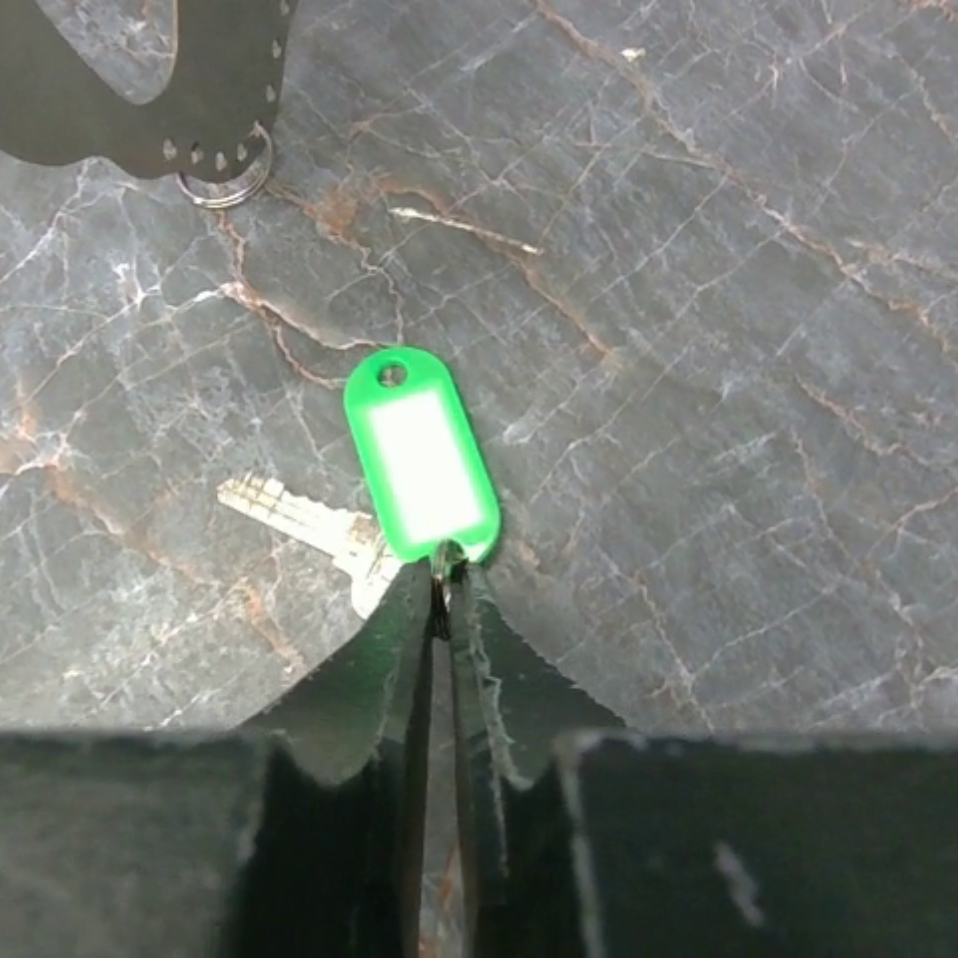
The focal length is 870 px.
The distance from the camera to the green key at (420, 460) is 16.1 centimeters.
The real-world width of the green key at (420, 460) is close to 2.1 centimeters.
